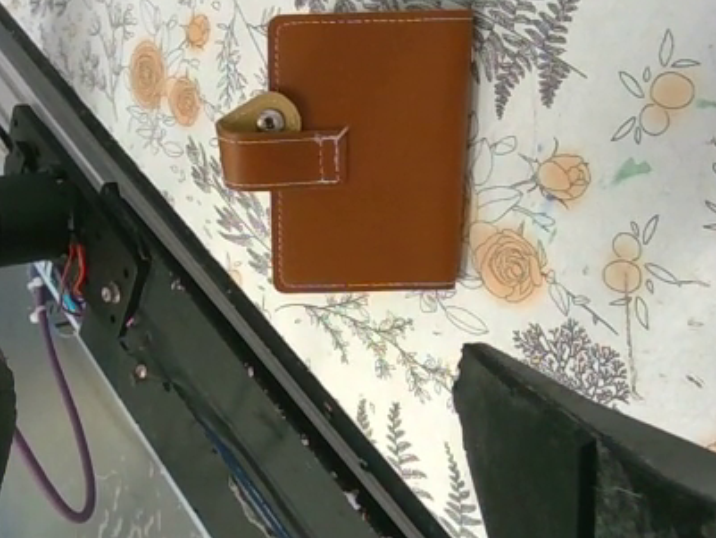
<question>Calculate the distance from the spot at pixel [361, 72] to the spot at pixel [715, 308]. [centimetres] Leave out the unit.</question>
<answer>13.7</answer>
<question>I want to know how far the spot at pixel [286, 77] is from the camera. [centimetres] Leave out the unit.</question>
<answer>27.5</answer>
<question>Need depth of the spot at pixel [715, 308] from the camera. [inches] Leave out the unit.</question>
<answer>10.0</answer>
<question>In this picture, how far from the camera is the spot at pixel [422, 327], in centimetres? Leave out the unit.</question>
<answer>33.3</answer>
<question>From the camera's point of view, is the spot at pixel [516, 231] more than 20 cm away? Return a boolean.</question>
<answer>true</answer>
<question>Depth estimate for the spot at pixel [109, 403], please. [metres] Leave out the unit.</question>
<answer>0.536</answer>
